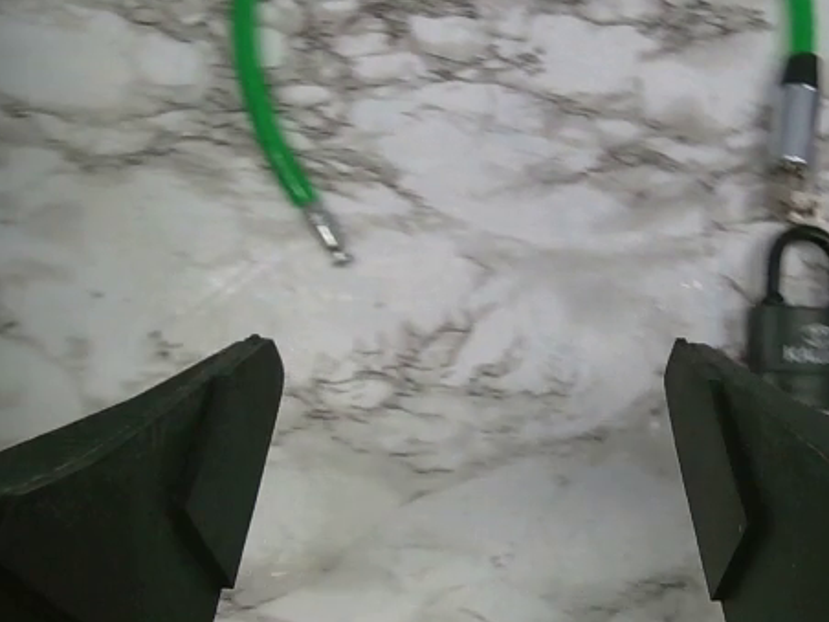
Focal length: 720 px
Would a 22 cm advance of the TCP along its approach vector fall short of the padlock? True or false?

false

lateral delta fingertips to the padlock

It comes to 14.3 cm right.

